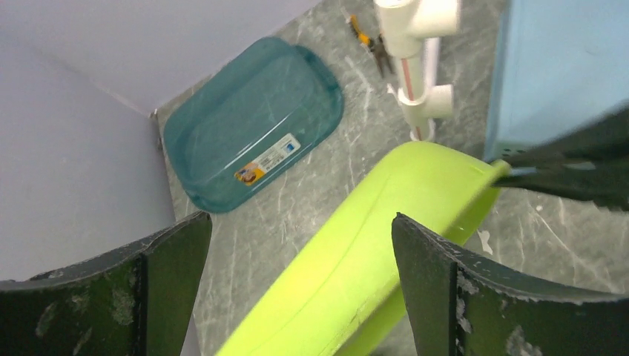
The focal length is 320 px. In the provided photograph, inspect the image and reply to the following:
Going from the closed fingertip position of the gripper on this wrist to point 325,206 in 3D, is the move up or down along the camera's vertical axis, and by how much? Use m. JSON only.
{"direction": "down", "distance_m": 0.028}

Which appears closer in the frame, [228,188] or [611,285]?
[611,285]

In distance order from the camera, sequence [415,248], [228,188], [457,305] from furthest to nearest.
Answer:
[228,188] → [415,248] → [457,305]

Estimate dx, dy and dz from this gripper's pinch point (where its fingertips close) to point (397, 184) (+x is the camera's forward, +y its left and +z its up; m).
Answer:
(0.092, -0.070, 0.014)

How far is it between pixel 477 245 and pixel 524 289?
433 millimetres

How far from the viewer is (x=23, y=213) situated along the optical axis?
1.405ft

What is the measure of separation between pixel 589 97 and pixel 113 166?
75.6 cm

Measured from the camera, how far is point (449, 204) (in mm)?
216

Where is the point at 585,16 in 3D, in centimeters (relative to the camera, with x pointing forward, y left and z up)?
(40.1, -34.4, 20.7)

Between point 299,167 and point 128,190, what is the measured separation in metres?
0.339

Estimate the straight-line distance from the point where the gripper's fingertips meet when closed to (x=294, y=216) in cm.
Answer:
42.2

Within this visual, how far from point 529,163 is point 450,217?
95 millimetres

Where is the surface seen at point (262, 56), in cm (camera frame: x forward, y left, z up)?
(67.7, 10.7, 26.1)

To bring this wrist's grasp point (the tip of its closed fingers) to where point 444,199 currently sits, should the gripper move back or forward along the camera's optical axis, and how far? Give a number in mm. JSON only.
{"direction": "forward", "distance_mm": 69}

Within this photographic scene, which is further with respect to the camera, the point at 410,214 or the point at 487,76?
the point at 487,76

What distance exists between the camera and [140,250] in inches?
3.68

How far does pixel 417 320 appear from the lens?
0.112 m

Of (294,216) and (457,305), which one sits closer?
(457,305)

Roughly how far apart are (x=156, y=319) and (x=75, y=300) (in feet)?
0.124

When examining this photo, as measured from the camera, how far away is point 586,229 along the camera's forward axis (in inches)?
16.02

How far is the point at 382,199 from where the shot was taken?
0.791 ft

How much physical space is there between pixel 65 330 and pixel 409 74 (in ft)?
1.024

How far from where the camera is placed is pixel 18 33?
55.6 cm

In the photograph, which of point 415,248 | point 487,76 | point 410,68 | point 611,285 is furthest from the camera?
point 487,76

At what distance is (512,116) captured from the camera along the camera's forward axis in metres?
0.402

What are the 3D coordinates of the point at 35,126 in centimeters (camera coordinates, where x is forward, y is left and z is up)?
(50.7, 44.6, 8.6)

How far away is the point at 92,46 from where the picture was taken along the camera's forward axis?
61.6 cm
